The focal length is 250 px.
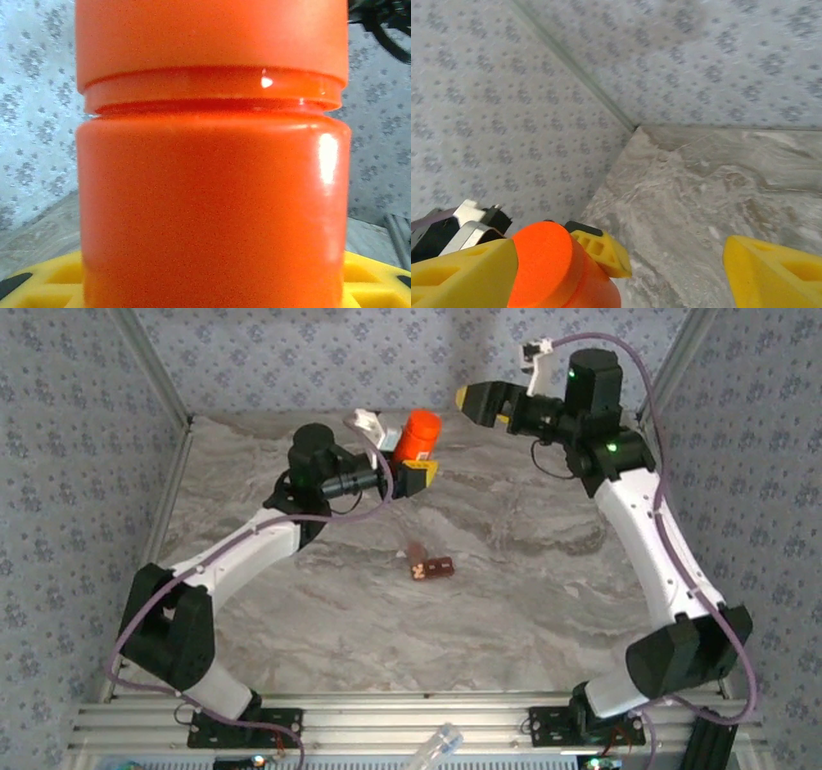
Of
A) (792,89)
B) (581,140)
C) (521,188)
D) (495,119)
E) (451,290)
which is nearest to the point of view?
(451,290)

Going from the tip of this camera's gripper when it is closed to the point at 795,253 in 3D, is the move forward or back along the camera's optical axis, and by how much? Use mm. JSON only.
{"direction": "back", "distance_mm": 19}

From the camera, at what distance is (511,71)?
0.715 metres

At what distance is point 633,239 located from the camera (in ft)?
2.028

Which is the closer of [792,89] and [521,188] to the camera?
[792,89]

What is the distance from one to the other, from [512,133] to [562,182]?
225mm

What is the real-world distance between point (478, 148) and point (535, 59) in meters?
0.306

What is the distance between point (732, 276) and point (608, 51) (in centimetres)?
66.6

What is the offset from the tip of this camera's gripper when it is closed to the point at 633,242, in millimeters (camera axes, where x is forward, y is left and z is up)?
(521, -37, -182)

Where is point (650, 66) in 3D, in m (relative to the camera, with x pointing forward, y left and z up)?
(0.624, -0.083, 0.219)

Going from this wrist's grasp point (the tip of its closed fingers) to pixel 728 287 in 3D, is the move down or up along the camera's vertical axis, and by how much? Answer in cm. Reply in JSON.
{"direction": "down", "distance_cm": 19.1}

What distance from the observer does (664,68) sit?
60.4cm

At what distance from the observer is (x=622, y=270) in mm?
188

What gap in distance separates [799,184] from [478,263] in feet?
1.728

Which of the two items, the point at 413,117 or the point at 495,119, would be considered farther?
the point at 495,119

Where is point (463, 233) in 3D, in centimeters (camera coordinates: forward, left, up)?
(17.4, 10.8, -5.6)

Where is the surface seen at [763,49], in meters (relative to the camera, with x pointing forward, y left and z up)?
(0.421, -0.247, 0.178)

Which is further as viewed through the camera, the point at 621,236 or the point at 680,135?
the point at 680,135

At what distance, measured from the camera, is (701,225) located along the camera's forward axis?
1.719ft

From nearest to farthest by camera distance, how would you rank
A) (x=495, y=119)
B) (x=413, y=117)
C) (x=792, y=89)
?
(x=792, y=89)
(x=413, y=117)
(x=495, y=119)

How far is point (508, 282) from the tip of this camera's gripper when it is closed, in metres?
0.041

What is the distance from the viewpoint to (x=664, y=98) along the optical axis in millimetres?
708

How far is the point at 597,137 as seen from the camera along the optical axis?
35.49 inches

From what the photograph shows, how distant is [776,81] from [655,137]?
0.404 metres

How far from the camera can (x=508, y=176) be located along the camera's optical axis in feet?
2.436

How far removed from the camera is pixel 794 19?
1.176 ft

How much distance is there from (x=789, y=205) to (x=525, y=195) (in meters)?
0.682
